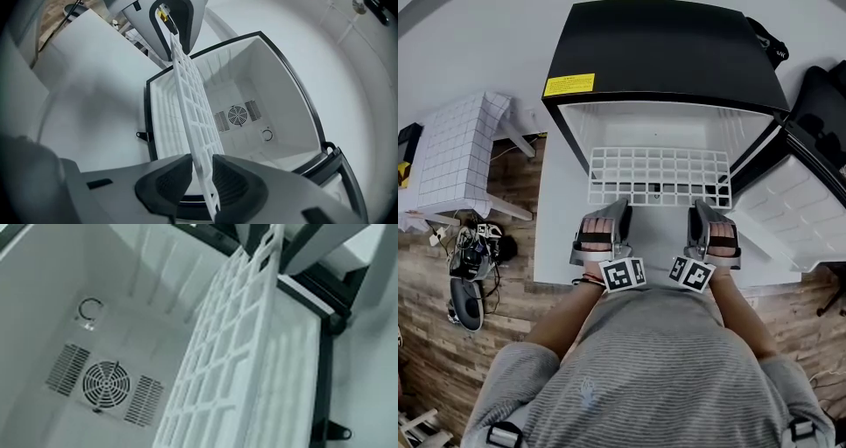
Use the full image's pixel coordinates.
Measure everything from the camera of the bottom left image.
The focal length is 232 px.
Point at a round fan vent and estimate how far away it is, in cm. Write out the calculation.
Position in the image: (107, 383)
Edge pixels: (85, 393), (128, 376)
Span in pixels = √((128 - 85)² + (393 - 376)²) = 46 px
Real span ≈ 8.0 cm
Depth = focal length · real span / span in pixels = 232 · 8.0 / 46 = 40.3 cm
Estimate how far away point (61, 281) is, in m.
0.321
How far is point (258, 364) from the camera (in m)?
0.122
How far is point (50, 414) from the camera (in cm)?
33.3
